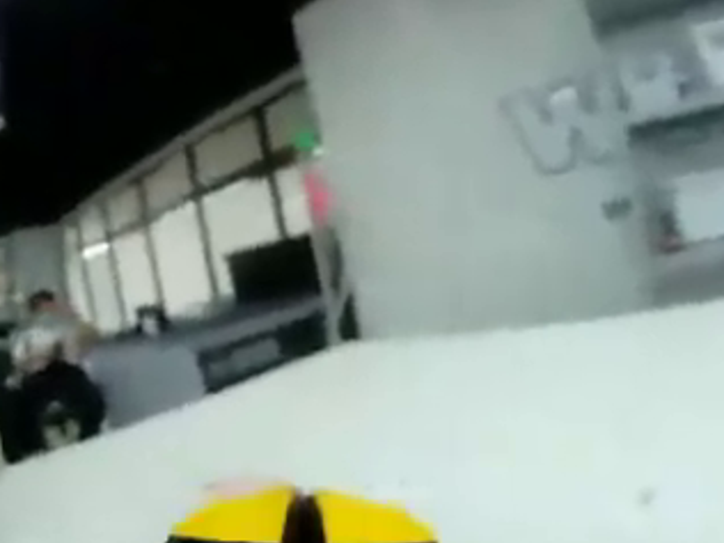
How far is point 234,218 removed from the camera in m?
3.975

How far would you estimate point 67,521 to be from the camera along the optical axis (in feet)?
1.221

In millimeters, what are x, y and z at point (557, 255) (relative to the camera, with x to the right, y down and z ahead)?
(966, -75, 2251)

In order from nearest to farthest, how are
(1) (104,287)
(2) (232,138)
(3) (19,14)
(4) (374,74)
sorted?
(3) (19,14) < (4) (374,74) < (2) (232,138) < (1) (104,287)

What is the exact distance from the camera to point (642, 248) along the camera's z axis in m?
2.007

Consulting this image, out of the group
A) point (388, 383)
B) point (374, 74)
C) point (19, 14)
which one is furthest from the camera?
point (374, 74)

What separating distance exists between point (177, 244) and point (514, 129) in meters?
3.267

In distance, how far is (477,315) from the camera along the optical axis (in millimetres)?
2523

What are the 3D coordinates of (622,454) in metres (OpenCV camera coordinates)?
(0.228, 0.154, 0.352)

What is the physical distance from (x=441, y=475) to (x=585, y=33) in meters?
2.362

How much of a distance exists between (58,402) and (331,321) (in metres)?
1.715

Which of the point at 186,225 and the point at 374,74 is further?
the point at 186,225

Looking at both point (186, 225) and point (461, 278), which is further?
point (186, 225)

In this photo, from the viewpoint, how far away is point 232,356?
2.330 meters

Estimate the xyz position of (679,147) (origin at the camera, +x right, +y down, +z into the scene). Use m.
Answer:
(1.488, -0.549, 1.843)

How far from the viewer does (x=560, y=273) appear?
2.254 meters

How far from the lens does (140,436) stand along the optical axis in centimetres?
64.8

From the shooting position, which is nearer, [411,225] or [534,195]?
[534,195]

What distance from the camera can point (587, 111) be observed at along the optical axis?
206.5 cm

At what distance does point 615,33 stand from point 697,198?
86.9 cm

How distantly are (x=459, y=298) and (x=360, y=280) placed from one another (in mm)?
631

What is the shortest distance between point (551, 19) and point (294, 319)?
216.3 cm

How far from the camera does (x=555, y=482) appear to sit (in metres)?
0.345
